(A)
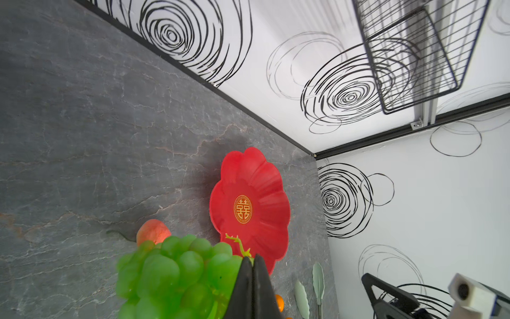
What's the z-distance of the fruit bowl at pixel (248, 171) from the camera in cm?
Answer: 43.7
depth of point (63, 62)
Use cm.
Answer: 23.6
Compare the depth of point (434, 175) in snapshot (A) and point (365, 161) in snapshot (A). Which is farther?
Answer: point (365, 161) in snapshot (A)
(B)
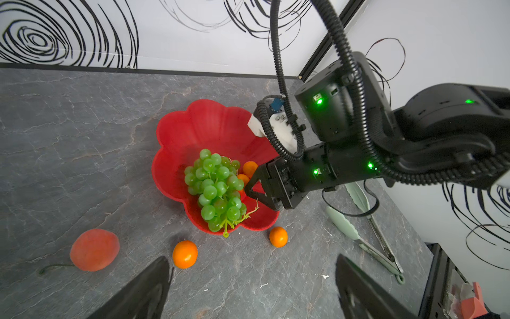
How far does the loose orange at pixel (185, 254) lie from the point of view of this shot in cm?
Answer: 23.4
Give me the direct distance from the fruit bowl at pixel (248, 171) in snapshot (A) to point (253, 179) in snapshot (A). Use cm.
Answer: 3.1
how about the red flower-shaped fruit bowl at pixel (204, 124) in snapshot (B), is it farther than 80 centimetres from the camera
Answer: No
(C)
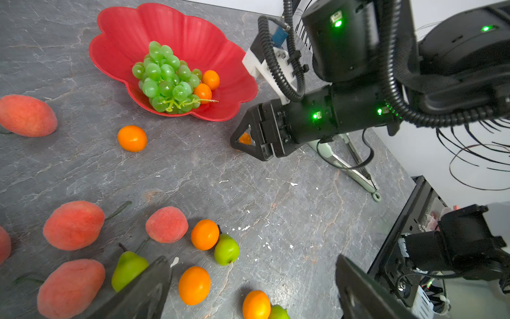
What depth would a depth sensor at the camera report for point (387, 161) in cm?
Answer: 51.3
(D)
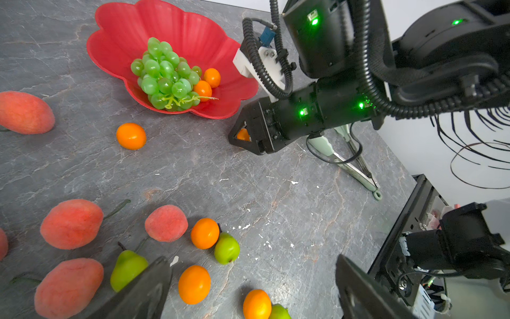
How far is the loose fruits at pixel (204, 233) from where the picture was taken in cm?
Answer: 20.8
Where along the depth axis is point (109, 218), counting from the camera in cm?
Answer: 20.0
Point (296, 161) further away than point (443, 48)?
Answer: Yes
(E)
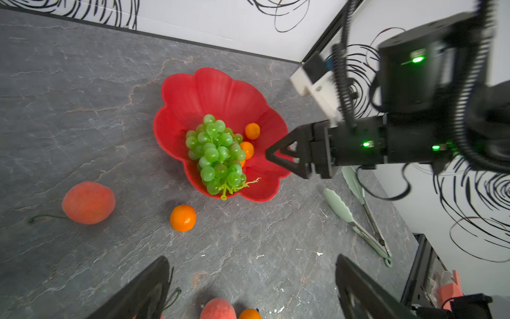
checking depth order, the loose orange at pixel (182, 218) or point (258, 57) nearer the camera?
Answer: loose orange at pixel (182, 218)
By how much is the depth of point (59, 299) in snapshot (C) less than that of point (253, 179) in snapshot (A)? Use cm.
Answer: 31.9
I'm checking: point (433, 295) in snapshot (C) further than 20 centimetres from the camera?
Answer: Yes
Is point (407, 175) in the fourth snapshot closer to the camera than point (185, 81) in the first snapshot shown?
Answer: No
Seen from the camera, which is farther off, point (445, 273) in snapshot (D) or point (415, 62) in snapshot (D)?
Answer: point (445, 273) in snapshot (D)
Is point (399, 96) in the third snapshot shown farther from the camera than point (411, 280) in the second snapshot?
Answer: No
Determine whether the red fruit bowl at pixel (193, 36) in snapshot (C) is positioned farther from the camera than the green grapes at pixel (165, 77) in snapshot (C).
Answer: Yes
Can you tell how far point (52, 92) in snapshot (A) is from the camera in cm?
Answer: 22.0
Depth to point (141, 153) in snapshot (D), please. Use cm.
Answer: 24.5
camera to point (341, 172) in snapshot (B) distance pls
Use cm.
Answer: 21.3
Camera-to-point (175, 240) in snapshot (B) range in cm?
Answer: 26.3
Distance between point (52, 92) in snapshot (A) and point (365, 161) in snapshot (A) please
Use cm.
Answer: 92.8
